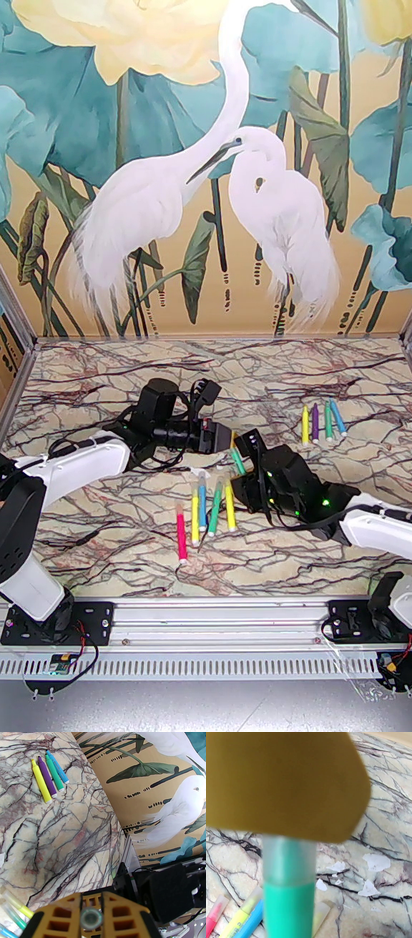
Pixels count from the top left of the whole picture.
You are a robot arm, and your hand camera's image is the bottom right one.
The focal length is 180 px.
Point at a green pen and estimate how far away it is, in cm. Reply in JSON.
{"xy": [287, 922], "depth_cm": 5.1}
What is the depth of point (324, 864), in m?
0.214
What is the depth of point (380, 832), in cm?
21.4
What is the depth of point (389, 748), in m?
0.303
